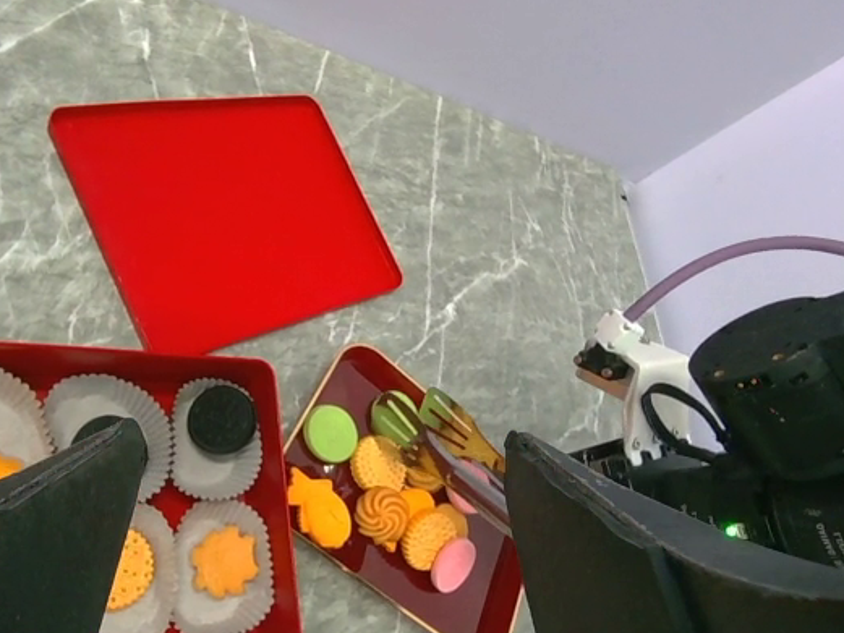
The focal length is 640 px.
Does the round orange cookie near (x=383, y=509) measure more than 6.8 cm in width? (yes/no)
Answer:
no
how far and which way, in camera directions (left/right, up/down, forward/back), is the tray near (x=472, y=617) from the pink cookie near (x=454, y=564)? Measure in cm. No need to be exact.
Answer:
right 2 cm, down 5 cm, forward 2 cm
